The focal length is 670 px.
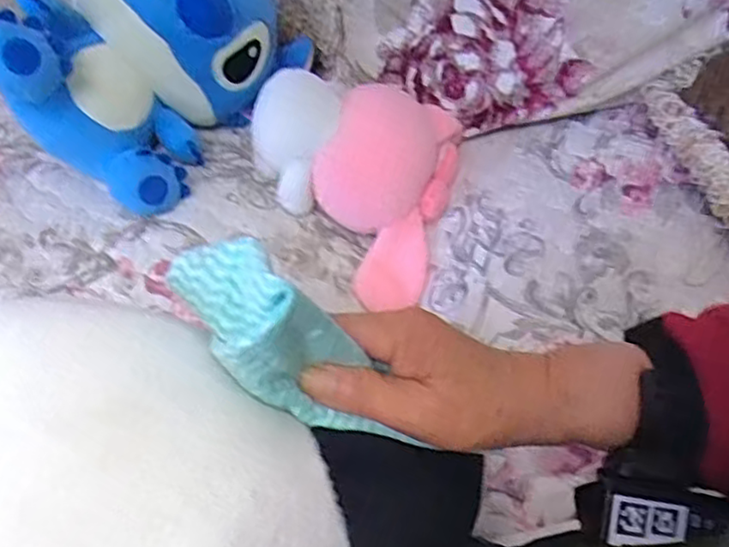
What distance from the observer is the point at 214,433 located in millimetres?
260

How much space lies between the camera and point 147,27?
2.145ft

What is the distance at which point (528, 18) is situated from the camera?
70.8 centimetres

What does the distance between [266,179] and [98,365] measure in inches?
19.46

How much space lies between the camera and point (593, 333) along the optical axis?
619 mm

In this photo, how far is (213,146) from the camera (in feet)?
2.477

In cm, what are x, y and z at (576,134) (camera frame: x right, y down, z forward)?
(24.6, -16.2, 77.9)

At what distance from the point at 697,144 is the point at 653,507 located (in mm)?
487

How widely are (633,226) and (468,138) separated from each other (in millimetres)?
214

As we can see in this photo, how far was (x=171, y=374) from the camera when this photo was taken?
0.893 ft

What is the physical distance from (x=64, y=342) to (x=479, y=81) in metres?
0.598

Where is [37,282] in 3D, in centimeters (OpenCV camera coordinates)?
(-30.8, 0.8, 63.2)

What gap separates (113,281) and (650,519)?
0.504 meters

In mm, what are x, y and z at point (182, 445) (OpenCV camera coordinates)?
(-67, 63, 248)

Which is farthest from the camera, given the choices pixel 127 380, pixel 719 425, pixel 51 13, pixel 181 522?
pixel 51 13

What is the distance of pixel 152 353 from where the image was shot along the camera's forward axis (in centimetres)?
27.6

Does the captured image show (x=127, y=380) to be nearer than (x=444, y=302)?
Yes

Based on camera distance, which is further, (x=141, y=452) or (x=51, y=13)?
(x=51, y=13)

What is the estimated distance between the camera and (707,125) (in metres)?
0.688

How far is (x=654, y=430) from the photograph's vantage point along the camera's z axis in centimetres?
31.5

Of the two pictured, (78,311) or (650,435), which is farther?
(650,435)

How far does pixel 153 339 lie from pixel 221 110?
49.5 cm

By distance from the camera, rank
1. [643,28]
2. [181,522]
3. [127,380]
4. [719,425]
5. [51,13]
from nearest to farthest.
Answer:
[181,522] → [127,380] → [719,425] → [51,13] → [643,28]
